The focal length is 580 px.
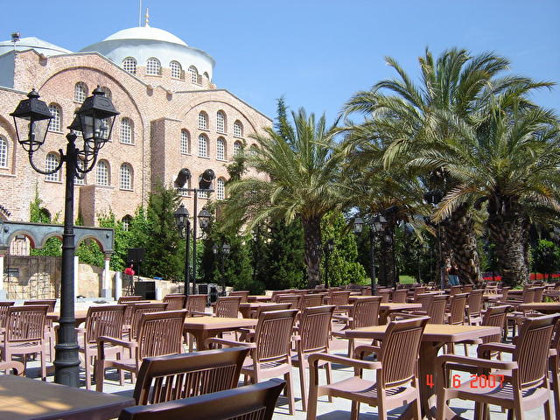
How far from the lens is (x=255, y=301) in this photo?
11.3 metres

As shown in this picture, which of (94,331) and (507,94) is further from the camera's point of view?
(507,94)

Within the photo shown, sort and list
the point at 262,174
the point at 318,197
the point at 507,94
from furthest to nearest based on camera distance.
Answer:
the point at 262,174
the point at 318,197
the point at 507,94

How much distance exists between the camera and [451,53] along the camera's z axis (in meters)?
19.1

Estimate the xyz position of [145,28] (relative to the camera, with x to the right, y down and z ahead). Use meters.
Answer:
(-10.78, -14.57, 46.72)

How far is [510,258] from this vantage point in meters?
17.9

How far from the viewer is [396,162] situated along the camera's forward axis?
19.4 m

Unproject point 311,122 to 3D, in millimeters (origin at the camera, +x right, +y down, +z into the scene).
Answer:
(1282, -3594, 24031)

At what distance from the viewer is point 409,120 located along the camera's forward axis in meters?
19.1

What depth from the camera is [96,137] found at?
6.68 m

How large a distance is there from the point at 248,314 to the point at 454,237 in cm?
1189

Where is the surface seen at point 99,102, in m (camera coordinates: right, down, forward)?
(-2.04, -1.21, 6.57)

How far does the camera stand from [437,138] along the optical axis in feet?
59.2

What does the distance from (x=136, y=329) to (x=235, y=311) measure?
1.71 metres

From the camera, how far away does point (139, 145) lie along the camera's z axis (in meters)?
38.8

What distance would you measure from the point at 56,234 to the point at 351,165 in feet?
51.4

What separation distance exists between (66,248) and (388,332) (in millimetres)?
3587

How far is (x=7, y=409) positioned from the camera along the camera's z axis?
220 cm

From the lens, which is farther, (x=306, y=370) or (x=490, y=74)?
(x=490, y=74)

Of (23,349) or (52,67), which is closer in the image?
(23,349)

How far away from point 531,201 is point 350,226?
24.8 feet

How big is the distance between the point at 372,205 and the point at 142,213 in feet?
63.0

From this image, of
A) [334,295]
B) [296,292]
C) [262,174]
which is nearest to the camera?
[334,295]
